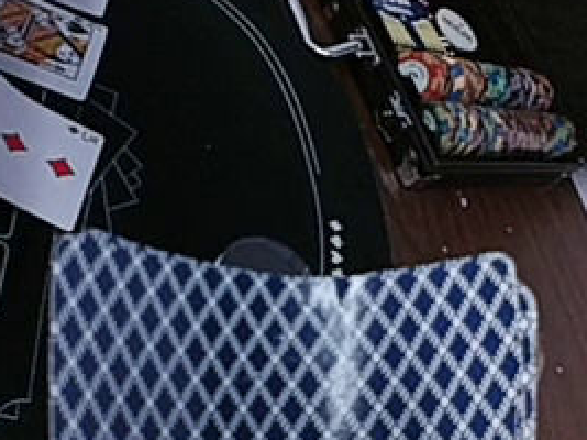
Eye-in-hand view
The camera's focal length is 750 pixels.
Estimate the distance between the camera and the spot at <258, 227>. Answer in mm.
approximately 400 mm
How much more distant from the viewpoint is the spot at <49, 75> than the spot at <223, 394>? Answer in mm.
approximately 290 mm
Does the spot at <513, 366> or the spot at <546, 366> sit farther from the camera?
the spot at <546, 366>
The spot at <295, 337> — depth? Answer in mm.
approximately 79 mm
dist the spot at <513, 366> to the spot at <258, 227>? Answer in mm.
approximately 325 mm
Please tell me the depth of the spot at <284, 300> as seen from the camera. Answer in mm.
approximately 80 mm
